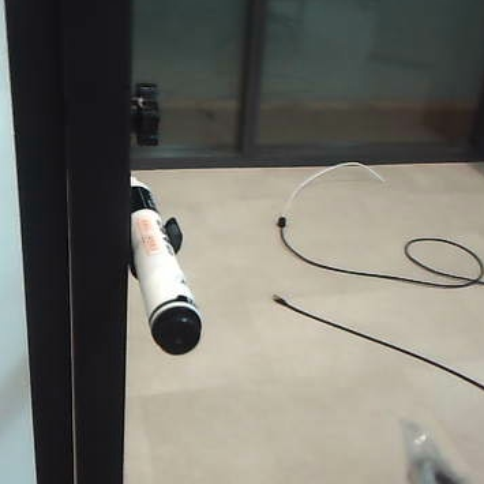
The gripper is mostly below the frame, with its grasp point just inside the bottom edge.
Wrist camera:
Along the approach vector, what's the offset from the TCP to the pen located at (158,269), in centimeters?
10 cm

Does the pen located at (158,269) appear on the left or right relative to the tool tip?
Left

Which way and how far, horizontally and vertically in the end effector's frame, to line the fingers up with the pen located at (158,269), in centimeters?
Left: 2 cm, down: 4 cm

